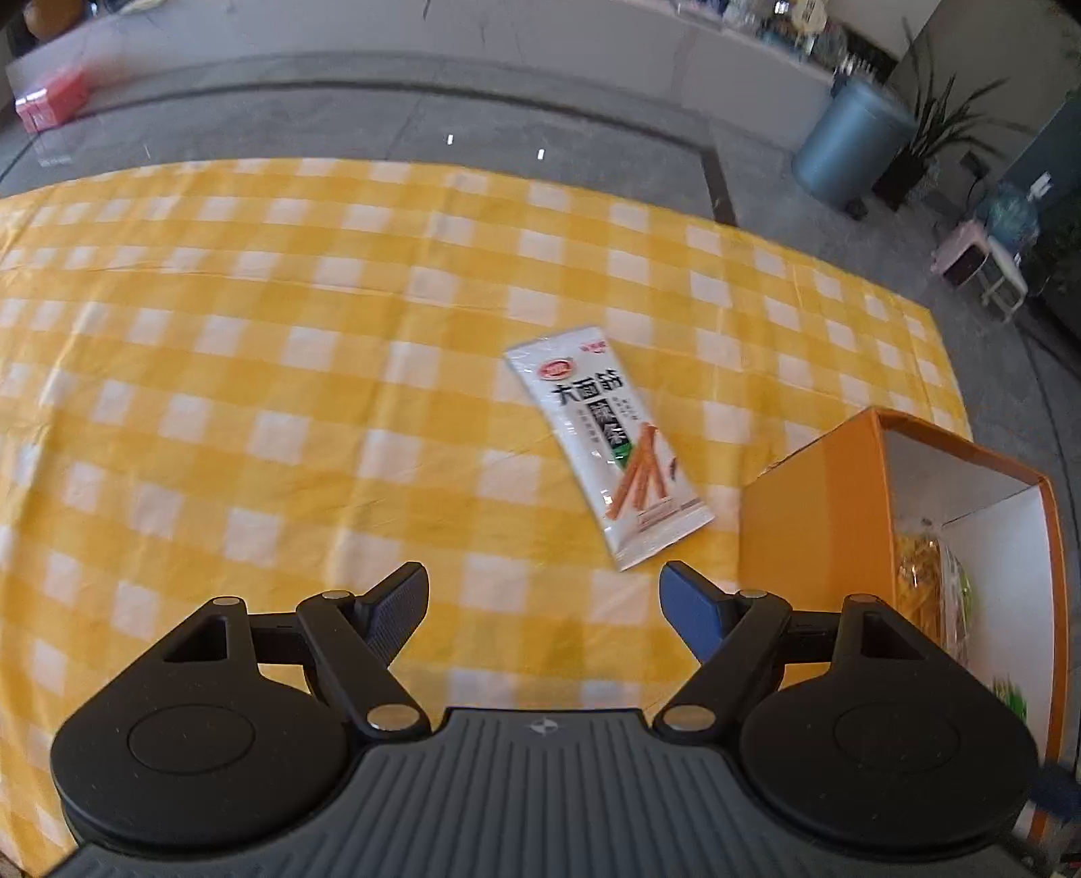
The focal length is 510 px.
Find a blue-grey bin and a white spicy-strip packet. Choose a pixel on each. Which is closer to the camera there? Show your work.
Blue-grey bin: pixel (848, 151), depth ≈ 101.9 cm
White spicy-strip packet: pixel (608, 446), depth ≈ 26.2 cm
Comparison: 26.2 < 101.9
Answer: white spicy-strip packet
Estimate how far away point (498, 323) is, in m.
0.290
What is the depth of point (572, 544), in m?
0.250
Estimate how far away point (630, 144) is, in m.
1.058
